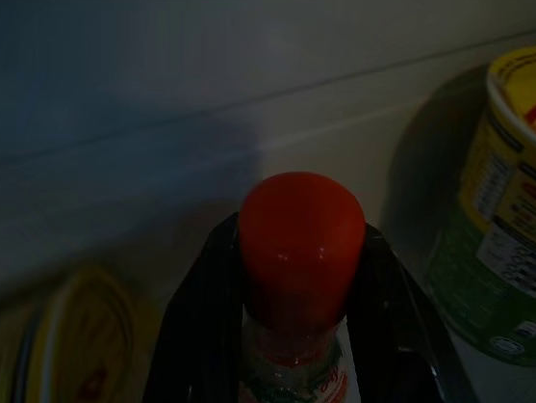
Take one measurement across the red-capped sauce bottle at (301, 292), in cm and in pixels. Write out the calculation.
Real size ≈ 2.1 cm
Edges: (245, 292), (347, 292)
Size in pixels = 347 − 245 = 102 px
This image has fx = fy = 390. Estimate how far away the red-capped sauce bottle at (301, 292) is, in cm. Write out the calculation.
Distance = focal length × real size ÷ size in pixels = 390 × 2.1 ÷ 102 = 8.0 cm
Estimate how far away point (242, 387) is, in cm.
10.5
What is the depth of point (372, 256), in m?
0.077
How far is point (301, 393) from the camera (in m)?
0.100
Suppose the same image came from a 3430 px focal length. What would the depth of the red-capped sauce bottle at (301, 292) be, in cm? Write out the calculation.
Distance = focal length × real size ÷ size in pixels = 3430 × 2.1 ÷ 102 = 70.6 cm
